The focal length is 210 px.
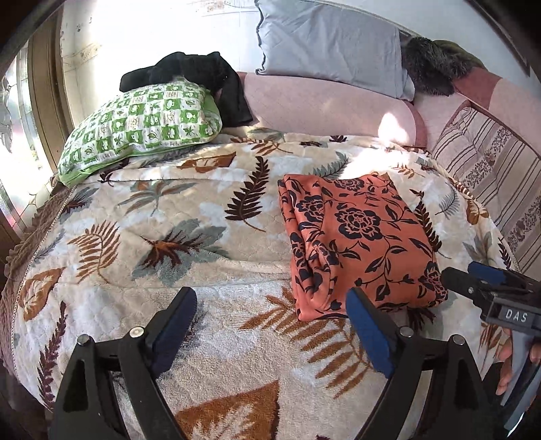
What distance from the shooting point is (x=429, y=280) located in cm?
22.3

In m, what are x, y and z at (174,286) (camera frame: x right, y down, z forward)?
(-0.125, 0.071, 0.247)

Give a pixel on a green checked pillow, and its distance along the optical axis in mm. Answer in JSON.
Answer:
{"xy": [142, 122], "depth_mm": 381}

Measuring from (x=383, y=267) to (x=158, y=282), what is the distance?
0.965 ft

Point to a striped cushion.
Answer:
[490,162]

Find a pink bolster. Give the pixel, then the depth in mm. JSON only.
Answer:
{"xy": [325, 105], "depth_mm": 540}

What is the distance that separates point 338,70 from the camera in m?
0.54

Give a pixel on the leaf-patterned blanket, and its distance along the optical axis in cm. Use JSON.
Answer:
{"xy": [189, 237], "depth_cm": 30.9}

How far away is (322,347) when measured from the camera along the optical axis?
20.3cm

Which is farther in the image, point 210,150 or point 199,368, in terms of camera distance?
point 210,150

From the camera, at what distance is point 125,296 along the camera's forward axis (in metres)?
0.22

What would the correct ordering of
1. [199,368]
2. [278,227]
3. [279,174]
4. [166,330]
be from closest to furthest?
[166,330], [199,368], [278,227], [279,174]

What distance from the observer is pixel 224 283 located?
0.26 meters

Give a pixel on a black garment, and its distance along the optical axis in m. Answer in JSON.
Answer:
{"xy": [203, 78], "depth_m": 0.481}

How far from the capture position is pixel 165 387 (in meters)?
0.15

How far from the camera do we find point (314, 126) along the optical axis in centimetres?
56.7

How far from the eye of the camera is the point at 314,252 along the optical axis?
229 millimetres

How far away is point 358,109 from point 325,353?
681 mm

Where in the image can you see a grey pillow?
[331, 44]

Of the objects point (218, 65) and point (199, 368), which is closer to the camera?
point (199, 368)

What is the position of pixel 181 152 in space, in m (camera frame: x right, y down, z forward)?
(-0.240, -0.219, 0.498)

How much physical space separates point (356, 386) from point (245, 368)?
0.407 feet

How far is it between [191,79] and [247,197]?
45.8cm
